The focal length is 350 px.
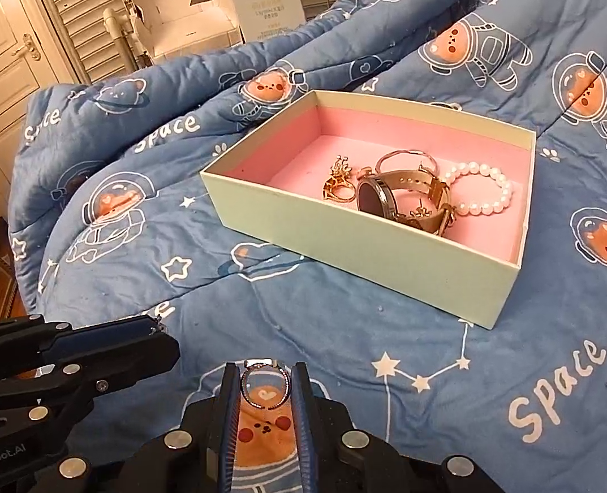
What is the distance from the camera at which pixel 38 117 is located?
0.295 metres

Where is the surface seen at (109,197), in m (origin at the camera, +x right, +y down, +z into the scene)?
(-0.180, -0.050, 0.288)

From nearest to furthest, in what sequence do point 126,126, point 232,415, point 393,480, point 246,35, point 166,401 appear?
point 393,480 < point 232,415 < point 166,401 < point 126,126 < point 246,35

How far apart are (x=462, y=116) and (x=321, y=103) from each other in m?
0.129

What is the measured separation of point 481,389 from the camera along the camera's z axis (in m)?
0.139

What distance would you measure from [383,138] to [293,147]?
81 mm

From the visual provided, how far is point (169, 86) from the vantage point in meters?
0.321

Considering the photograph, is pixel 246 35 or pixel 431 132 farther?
pixel 246 35

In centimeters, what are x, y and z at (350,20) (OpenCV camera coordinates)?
(5.7, -24.2, 31.4)

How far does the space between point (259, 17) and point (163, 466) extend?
642mm

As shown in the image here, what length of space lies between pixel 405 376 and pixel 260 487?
0.084 metres

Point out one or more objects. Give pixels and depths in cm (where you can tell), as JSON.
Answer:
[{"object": "watch", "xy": [399, 194]}, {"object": "open pink-lined box", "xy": [356, 246], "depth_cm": 18.3}]

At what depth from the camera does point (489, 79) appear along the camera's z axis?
281 millimetres

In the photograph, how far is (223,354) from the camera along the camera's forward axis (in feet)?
0.570

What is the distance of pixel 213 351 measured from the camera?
17.6 centimetres

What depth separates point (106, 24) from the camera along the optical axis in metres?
0.915

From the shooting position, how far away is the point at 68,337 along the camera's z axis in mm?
127

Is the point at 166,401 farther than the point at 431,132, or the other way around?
the point at 431,132
